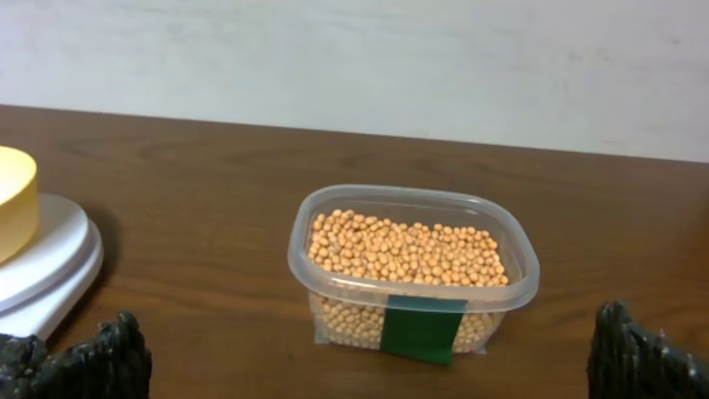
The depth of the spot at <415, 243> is 0.322 metres.
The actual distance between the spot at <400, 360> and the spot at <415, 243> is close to 0.081 metres.
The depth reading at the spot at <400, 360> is 0.297 metres.
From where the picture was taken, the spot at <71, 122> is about 0.589 metres away.
